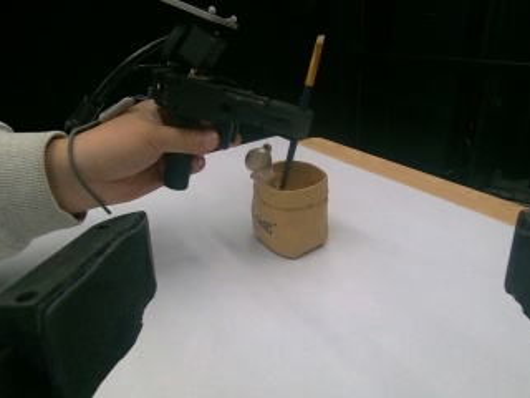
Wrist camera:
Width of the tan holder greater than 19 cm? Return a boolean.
False

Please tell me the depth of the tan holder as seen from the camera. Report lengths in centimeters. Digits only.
33.8

